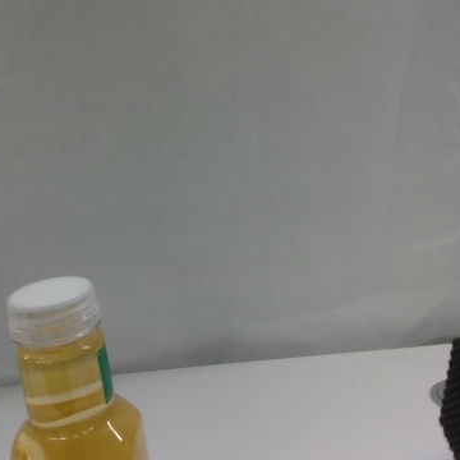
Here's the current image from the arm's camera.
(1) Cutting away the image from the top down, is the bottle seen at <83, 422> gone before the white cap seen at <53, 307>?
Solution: no
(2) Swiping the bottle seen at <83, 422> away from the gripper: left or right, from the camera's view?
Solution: left
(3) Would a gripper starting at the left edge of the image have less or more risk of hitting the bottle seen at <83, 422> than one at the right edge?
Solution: more
